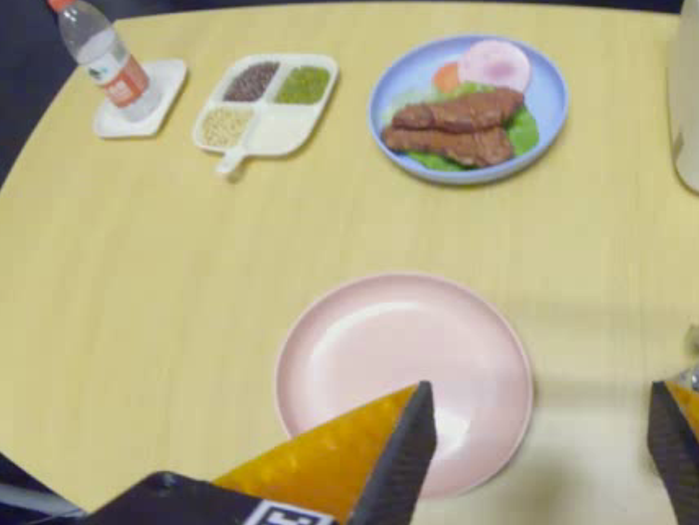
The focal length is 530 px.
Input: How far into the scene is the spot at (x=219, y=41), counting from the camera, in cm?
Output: 70.8
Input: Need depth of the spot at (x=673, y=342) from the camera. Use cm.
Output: 36.4
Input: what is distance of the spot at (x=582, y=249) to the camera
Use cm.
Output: 42.4
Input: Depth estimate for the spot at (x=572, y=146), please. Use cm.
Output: 47.3
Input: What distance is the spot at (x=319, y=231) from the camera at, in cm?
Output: 50.6
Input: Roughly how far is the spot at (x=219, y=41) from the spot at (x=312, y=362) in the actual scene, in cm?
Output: 54.9
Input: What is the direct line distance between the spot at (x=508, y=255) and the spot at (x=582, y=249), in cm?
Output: 6.5
